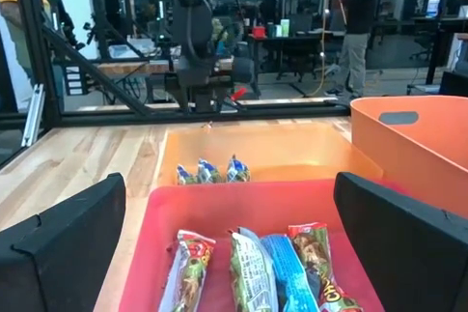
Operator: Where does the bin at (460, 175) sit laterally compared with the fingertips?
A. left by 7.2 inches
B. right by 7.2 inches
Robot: B
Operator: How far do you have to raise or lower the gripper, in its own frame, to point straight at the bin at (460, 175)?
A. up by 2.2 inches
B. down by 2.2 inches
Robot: B
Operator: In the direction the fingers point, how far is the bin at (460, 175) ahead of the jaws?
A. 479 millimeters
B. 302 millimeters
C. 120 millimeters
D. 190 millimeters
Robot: C
